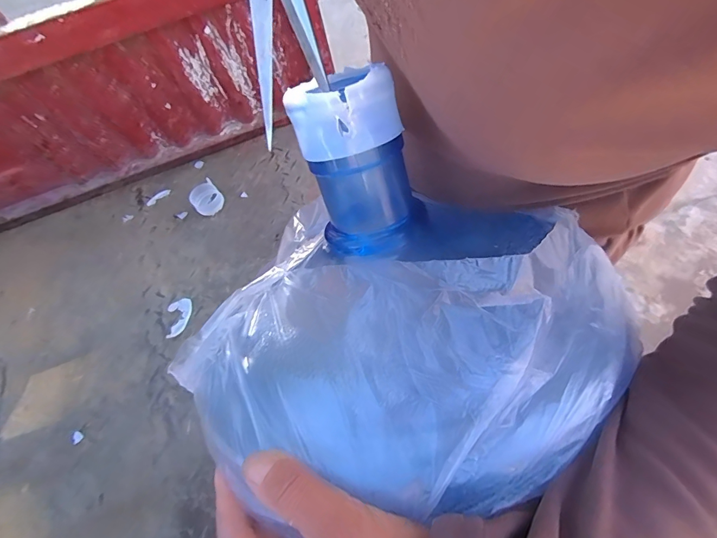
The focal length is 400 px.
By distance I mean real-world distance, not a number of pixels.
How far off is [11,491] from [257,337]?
0.636m

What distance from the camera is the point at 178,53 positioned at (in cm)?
72.8

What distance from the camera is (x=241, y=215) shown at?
31.64 inches

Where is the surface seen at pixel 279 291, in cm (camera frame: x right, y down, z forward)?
(-4.7, 1.3, 24.7)

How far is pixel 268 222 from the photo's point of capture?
2.571 ft

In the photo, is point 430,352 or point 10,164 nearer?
point 430,352

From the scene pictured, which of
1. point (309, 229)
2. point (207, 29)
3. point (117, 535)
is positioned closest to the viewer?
point (309, 229)

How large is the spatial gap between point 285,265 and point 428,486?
14.6 centimetres

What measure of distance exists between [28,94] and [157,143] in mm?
217

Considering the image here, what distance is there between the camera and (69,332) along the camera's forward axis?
72.8cm

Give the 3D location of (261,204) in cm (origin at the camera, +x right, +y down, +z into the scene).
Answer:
(-19.2, -13.1, 80.9)

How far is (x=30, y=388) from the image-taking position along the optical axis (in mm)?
686

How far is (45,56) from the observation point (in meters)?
0.646

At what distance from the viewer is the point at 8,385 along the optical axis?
2.260ft

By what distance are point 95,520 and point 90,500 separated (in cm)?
2.9

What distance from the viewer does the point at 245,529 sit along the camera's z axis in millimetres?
190

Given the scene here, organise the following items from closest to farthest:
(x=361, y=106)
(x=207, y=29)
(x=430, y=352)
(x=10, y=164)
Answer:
(x=430, y=352) → (x=361, y=106) → (x=207, y=29) → (x=10, y=164)

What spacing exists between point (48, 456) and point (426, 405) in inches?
27.38

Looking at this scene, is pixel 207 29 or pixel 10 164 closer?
pixel 207 29

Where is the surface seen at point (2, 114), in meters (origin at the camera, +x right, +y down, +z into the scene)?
(-0.602, -0.264, 0.707)

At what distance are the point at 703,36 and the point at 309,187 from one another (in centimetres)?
72.8

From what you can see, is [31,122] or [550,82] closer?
[550,82]

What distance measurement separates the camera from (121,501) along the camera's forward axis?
57.6 cm
